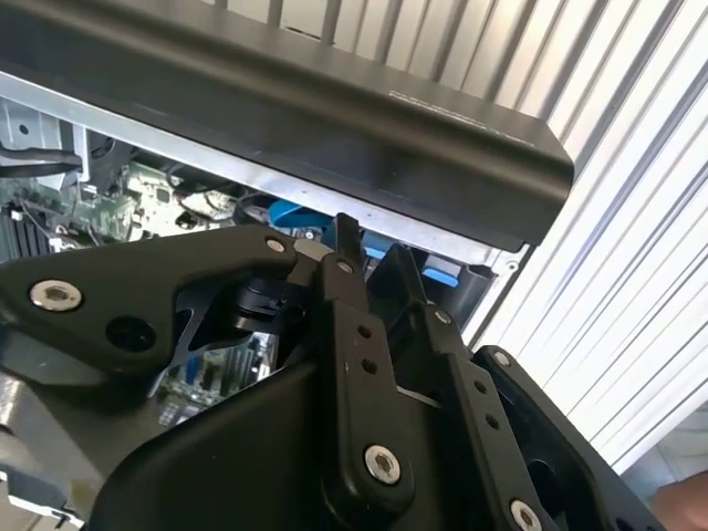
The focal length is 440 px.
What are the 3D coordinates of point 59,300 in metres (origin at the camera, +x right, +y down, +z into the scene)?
(-0.045, 0.005, 0.066)

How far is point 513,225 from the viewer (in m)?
0.17

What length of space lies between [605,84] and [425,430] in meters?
0.30

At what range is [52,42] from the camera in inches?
6.48

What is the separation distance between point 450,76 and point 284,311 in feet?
0.86

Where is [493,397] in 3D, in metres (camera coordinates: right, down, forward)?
(0.029, 0.027, 0.089)

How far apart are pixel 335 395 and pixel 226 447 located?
19 millimetres

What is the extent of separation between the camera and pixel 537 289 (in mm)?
382

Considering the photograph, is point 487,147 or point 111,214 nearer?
point 487,147

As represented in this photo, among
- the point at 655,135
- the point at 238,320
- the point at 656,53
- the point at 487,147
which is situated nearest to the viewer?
the point at 238,320

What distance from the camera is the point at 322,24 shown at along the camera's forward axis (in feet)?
0.99

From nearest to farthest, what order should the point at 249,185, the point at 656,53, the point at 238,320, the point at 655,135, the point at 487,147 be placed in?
1. the point at 238,320
2. the point at 487,147
3. the point at 249,185
4. the point at 656,53
5. the point at 655,135

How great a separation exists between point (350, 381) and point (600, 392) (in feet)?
1.45

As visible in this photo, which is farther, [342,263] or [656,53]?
[656,53]

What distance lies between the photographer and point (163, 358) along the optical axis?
0.07 metres

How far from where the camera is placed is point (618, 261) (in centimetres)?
35.4

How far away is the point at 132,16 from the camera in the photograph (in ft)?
0.53

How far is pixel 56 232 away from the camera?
16.40 inches

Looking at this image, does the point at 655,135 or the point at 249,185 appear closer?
the point at 249,185

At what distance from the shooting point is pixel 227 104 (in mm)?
166

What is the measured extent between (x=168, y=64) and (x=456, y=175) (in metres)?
0.12

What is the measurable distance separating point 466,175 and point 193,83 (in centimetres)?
10.9

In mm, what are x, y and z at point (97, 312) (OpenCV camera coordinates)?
(-40, 7, 67)
